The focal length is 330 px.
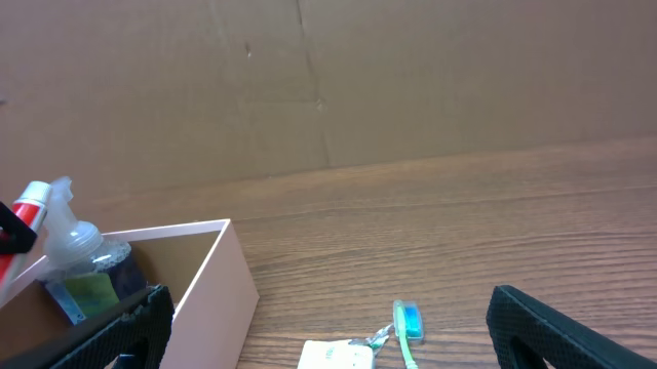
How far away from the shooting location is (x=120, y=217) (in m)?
0.619

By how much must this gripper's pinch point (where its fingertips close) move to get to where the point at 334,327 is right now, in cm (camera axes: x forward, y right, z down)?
(21.7, 0.8, 10.1)

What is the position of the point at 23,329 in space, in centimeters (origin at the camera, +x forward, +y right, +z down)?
(29.1, -26.6, 12.9)

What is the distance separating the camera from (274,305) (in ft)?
1.148

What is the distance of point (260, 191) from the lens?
61.5cm

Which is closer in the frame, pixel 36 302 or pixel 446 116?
pixel 36 302

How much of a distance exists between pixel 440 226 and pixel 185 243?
300 millimetres

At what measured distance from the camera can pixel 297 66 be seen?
56.5 cm

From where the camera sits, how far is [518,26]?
0.498 m

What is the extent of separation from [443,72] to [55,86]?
71.7 cm

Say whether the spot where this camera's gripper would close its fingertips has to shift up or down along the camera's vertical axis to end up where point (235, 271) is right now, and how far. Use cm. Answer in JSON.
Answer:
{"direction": "down", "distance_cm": 4.8}

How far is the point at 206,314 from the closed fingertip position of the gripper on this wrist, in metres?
0.192

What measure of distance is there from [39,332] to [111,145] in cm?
46.9

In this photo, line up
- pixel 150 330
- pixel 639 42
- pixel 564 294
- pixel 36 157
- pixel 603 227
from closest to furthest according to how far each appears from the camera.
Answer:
1. pixel 150 330
2. pixel 564 294
3. pixel 603 227
4. pixel 639 42
5. pixel 36 157

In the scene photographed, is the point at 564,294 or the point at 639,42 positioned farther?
the point at 639,42

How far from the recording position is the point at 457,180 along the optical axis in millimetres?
515

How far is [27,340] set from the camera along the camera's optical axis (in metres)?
0.293

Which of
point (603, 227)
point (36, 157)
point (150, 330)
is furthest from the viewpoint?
point (36, 157)

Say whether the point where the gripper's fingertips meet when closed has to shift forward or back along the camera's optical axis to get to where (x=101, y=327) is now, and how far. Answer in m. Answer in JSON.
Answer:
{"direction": "back", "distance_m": 0.026}

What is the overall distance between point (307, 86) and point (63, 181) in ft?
1.257

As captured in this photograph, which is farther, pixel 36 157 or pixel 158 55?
pixel 36 157

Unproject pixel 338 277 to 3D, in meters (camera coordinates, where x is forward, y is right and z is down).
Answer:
(0.371, 0.014, 0.105)

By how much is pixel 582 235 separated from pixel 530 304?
1.202 feet

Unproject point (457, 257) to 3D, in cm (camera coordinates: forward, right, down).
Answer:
(36.6, 14.5, 8.2)

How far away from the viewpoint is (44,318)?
0.311 m

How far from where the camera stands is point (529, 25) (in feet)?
1.625

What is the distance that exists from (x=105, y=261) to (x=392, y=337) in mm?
268
